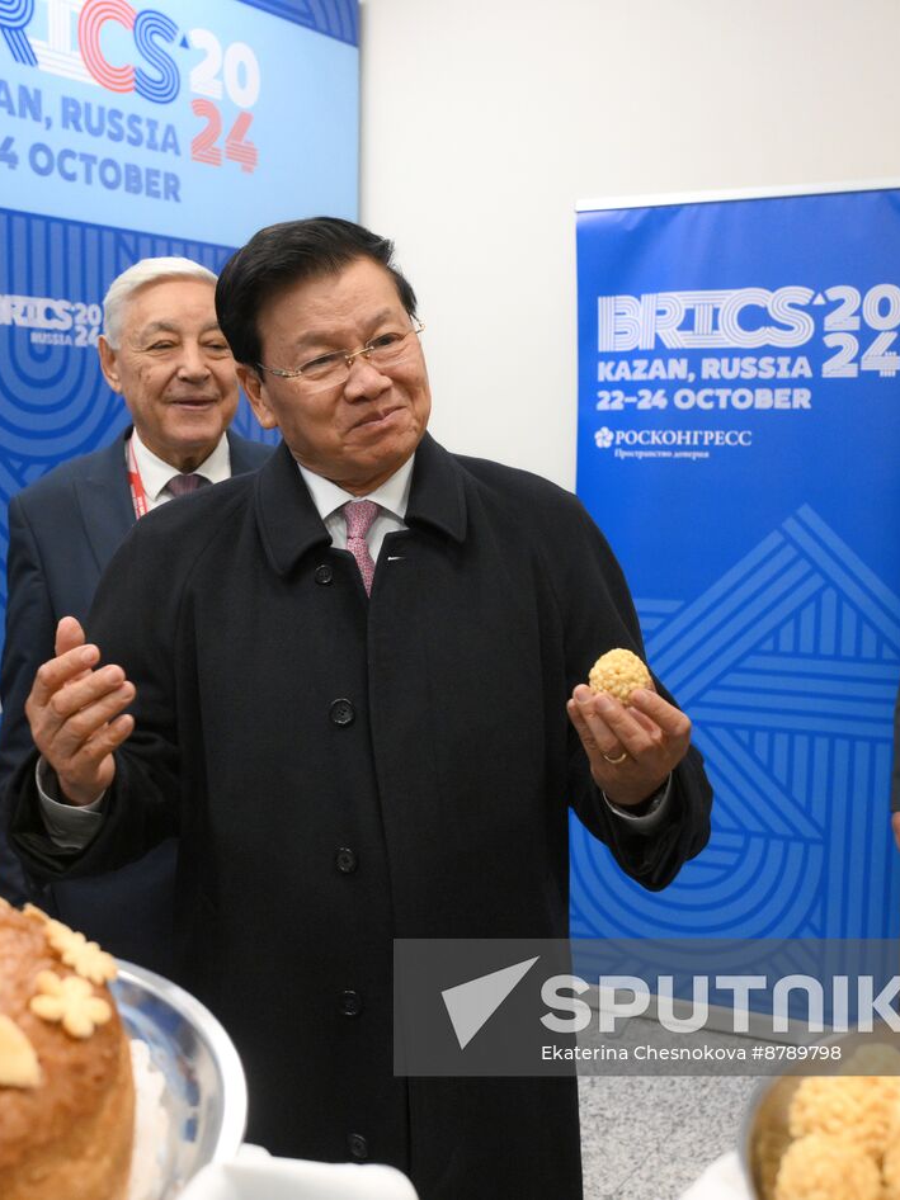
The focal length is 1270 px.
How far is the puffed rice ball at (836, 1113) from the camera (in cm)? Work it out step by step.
Edges: (788, 1116), (889, 1116)
Physical size ≈ 5.0 cm
Apparent size = 889 - 788 = 101 px
Distance from the camera = focal length × physical size / apparent size = 1270 × 5.0 / 101 = 62.9 cm
